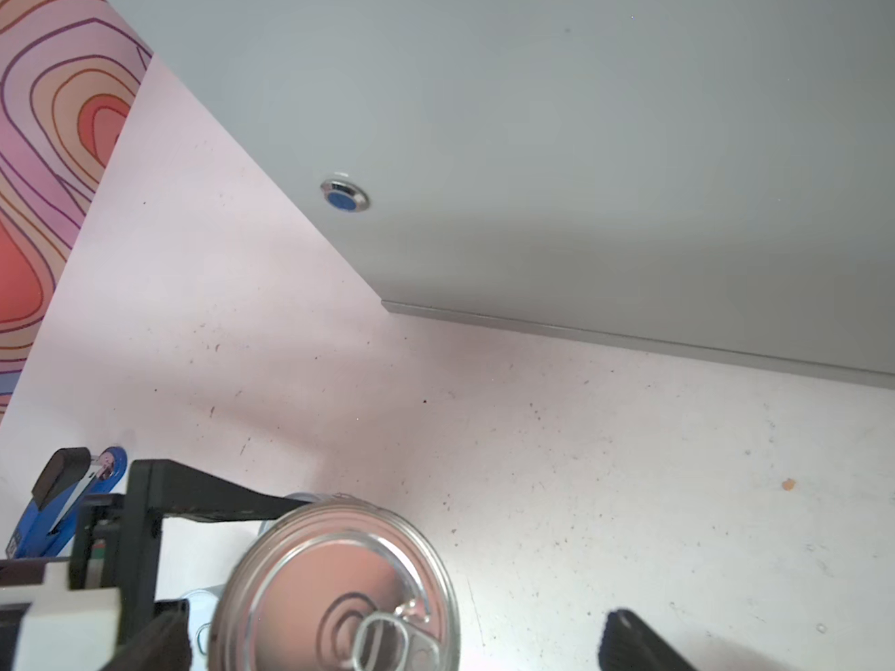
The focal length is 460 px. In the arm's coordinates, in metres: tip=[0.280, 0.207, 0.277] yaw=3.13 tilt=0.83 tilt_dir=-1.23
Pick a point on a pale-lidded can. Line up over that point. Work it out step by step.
Pale-lidded can: pixel (333, 634)
Spot straight below the gripper: (521, 557)
Offset right in the picture ≈ -0.043 m
Offset up in the picture ≈ -0.012 m
Picture right, in the arm's axes = (cos(yaw), sin(yaw)) = (cos(3.13), sin(3.13)) = (-1.000, 0.012)
Picture up, in the arm's axes = (-sin(yaw), cos(yaw)) = (-0.012, -1.000)
Move = offset right * picture right + offset up * picture up = -0.043 * (-1.000, 0.012) + (-0.012) * (-0.012, -1.000) = (0.043, 0.011) m
Goal = tip + move = (0.280, 0.207) + (0.043, 0.011) = (0.323, 0.218) m
Distance to move = sqrt(0.043^2 + 0.011^2) = 0.044 m
Lined up already (within 0.02 m)? 0.044 >= 0.02, so no
